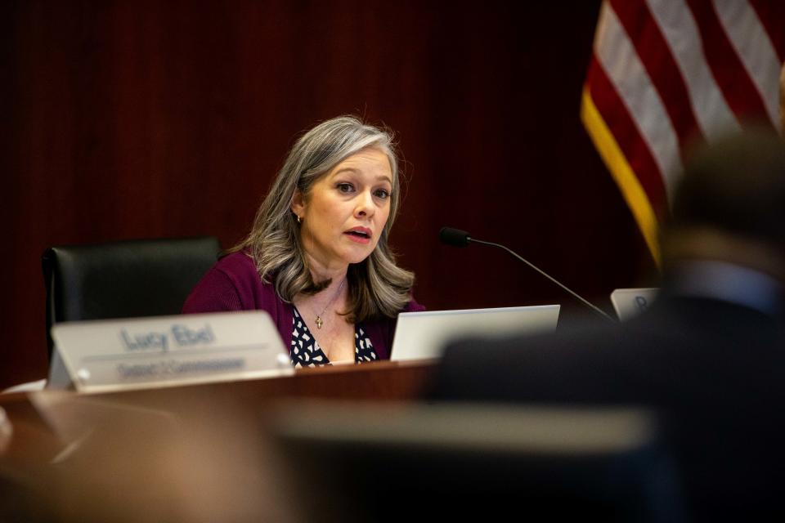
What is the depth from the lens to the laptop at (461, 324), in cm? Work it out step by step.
Edge pixels: (392, 338), (556, 326)
Physical span parallel to the image plane ≈ 23.6 cm
Span in the image = √((556 − 392)² + (338 − 326)²) = 164 px
Focal length ≈ 4040 px
Depth = focal length × physical span / span in the image = 4040 × 23.6 / 164 = 581.4 cm
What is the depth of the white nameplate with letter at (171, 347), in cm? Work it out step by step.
Edge pixels: (51, 360), (284, 344)
Physical span parallel to the image plane ≈ 31.8 cm
Span in the image = √((284 − 51)² + (360 − 344)²) = 234 px
Depth = focal length × physical span / span in the image = 4040 × 31.8 / 234 = 549.0 cm
